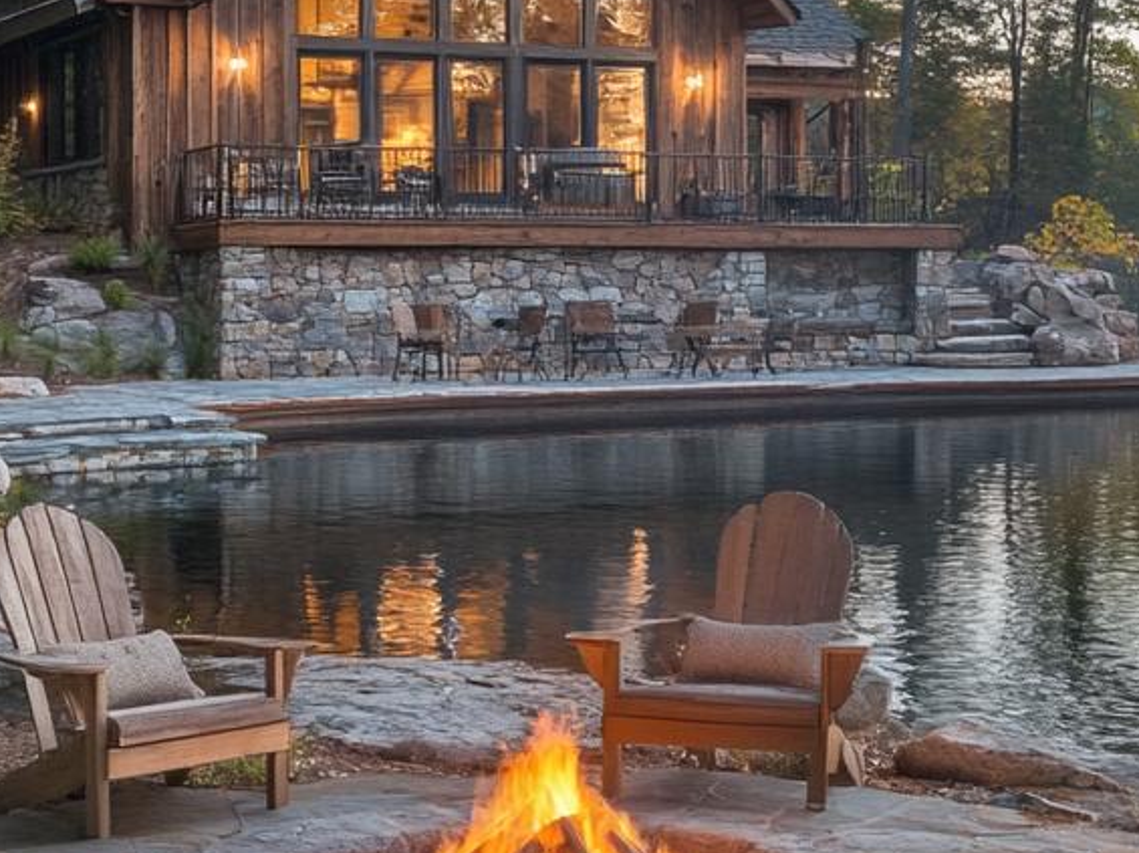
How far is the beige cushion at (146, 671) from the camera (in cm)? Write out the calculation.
Opposite edges: (107, 706), (199, 686)
Actual size ≈ 27.2 cm
Size in pixels = √((199 − 107)² + (706 − 686)²) = 94 px
Focal length ≈ 1850 px
Depth = focal length × actual size ÷ size in pixels = 1850 × 27.2 ÷ 94 = 535.3 cm
